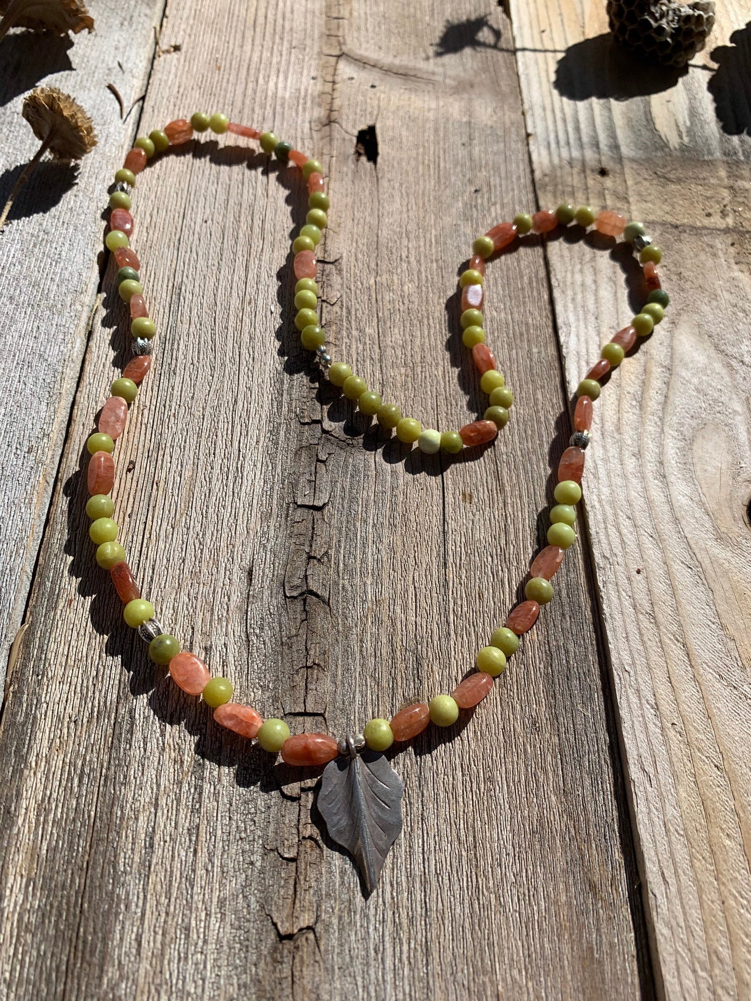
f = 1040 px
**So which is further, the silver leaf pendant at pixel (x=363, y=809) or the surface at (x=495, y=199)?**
The surface at (x=495, y=199)

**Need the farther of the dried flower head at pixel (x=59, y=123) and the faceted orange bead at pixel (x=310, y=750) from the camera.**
The dried flower head

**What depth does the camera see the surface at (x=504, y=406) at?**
About 0.314 meters

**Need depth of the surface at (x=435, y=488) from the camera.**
About 0.302 meters

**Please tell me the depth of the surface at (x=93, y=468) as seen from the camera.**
About 0.286 meters

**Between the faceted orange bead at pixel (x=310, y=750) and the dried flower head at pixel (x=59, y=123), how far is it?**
About 0.206 meters

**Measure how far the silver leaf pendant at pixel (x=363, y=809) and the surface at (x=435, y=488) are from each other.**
About 0.096 meters

